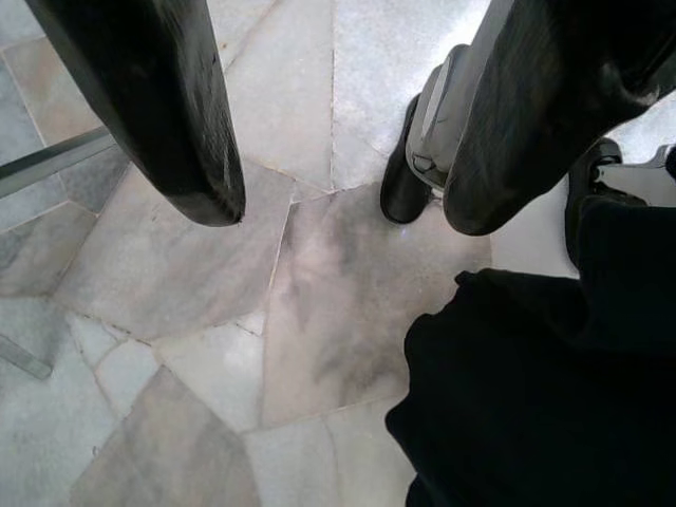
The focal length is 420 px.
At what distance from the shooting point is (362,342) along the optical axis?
64.8 centimetres

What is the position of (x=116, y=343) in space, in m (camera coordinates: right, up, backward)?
(-0.348, -0.127, -0.667)

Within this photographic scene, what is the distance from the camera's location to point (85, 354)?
0.67m

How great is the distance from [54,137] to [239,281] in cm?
35.0

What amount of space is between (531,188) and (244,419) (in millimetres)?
679

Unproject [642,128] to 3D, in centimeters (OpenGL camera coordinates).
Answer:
(45.4, 20.0, -61.4)

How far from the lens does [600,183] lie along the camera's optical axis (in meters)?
0.57

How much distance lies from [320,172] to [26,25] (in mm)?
478

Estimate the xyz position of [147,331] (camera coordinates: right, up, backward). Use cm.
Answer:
(-29.7, -10.7, -66.3)

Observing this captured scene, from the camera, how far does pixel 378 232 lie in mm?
625

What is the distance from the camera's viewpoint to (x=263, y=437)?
2.218ft

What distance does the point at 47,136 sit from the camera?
62.7 centimetres

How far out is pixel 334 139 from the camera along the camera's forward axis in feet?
2.01

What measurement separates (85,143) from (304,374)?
0.44 meters

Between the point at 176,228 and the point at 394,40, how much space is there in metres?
0.42

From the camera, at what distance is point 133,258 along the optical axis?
0.65 meters

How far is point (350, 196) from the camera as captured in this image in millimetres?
620

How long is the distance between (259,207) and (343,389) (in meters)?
0.31
